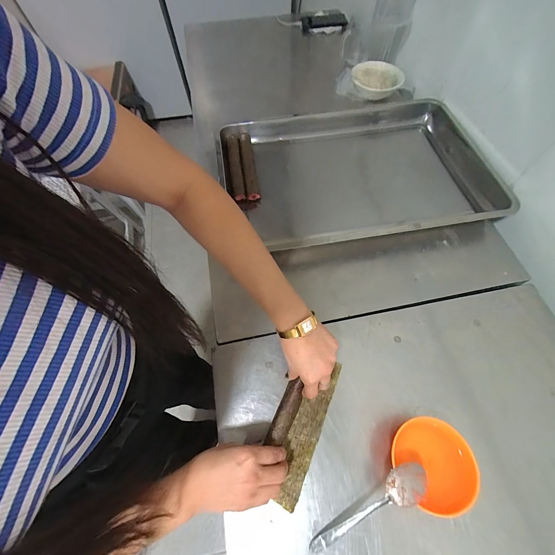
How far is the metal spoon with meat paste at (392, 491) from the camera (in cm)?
33.5
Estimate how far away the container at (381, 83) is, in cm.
71.4
